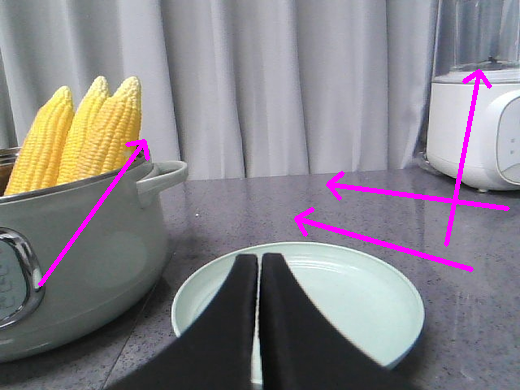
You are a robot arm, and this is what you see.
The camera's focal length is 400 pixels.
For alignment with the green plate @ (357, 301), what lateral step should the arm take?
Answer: 8.5 cm to the right
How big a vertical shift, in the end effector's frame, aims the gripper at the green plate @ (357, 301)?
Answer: 14.6 cm down
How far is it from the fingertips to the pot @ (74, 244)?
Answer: 22.2 cm
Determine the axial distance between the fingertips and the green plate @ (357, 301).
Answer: 18.3 cm
